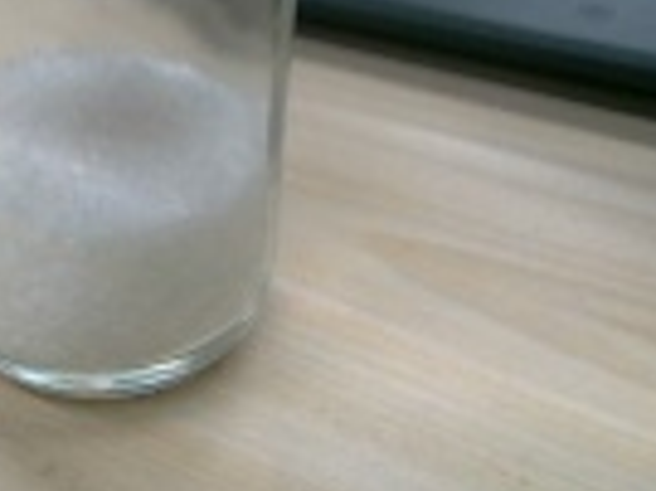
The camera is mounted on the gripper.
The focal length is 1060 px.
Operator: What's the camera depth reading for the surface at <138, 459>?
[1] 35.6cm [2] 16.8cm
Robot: 2
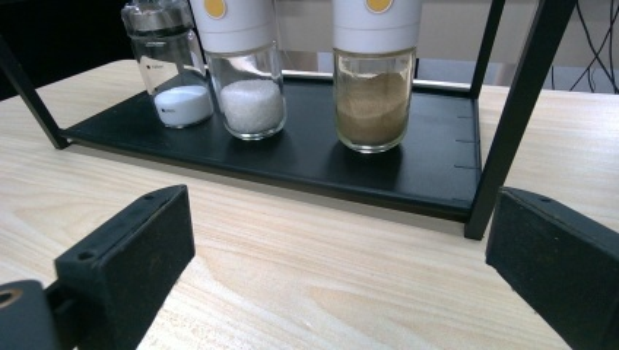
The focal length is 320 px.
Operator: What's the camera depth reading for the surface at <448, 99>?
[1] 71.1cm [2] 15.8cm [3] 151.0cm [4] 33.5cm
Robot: 4
